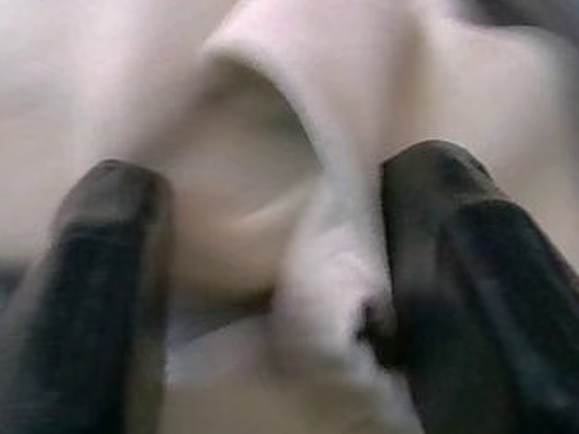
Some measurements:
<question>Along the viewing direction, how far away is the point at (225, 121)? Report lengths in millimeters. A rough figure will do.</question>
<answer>100 mm</answer>
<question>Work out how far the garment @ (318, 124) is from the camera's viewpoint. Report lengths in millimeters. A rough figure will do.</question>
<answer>89 mm</answer>
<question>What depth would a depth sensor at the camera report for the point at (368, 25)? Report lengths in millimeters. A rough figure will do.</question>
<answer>104 mm</answer>
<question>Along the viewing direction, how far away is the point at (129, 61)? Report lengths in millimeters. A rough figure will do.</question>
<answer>96 mm</answer>
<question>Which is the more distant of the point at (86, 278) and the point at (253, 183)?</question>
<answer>The point at (253, 183)</answer>
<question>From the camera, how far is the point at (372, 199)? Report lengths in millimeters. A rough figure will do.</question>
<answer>88 mm</answer>
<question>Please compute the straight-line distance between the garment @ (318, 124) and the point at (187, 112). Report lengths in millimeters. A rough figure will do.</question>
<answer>20 mm</answer>
